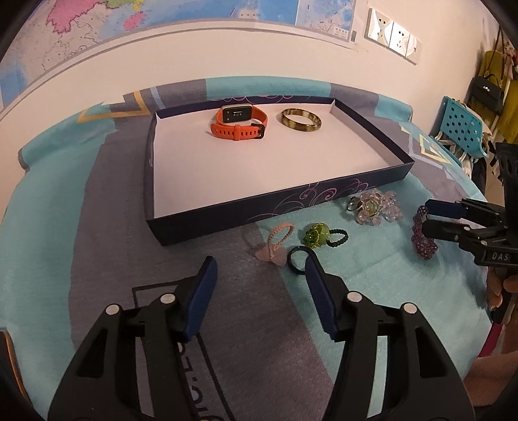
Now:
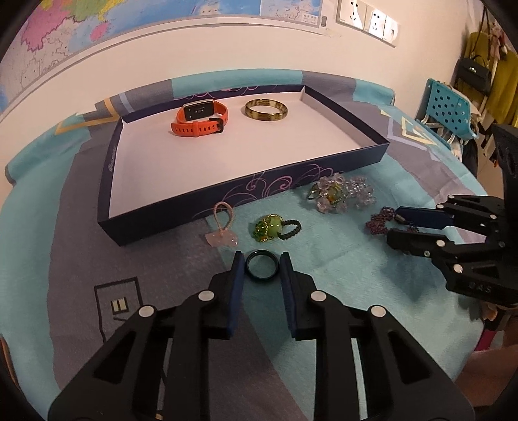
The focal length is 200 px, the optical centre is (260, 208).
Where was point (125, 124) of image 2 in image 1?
[159, 119]
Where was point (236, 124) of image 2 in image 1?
[273, 131]
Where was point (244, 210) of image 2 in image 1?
[293, 217]
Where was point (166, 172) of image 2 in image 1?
[210, 173]
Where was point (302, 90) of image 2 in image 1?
[332, 103]
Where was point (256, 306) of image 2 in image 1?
[308, 308]
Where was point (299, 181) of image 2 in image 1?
[341, 193]
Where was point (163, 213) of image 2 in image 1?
[219, 216]
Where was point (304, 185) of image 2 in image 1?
[343, 197]
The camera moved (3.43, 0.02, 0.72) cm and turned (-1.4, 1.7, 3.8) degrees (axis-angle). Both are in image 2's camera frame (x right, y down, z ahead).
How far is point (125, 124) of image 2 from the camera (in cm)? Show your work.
In image 1: (159, 119)
Lens distortion: too large to triangulate
Depth by eye: about 20.4 cm
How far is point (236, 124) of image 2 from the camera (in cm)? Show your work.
In image 1: (273, 131)
Lens distortion: too large to triangulate
Depth by eye: about 23.4 cm
